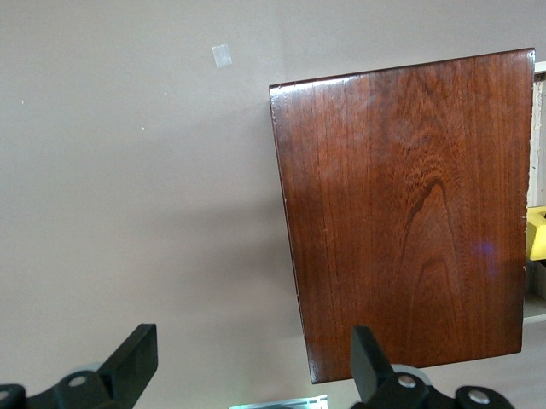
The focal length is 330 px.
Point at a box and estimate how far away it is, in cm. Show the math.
Position in the image: (401, 213)
Edge pixels: (288, 235), (526, 201)
Size in pixels = sqrt((526 - 288)^2 + (235 - 201)^2) = 240 px
True size: about 25.4 cm
Depth = focal length * true size / size in pixels = 330 * 25.4 / 240 = 34.9 cm
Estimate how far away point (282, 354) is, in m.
0.624
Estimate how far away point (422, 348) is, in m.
0.387
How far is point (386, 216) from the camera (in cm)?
34.7
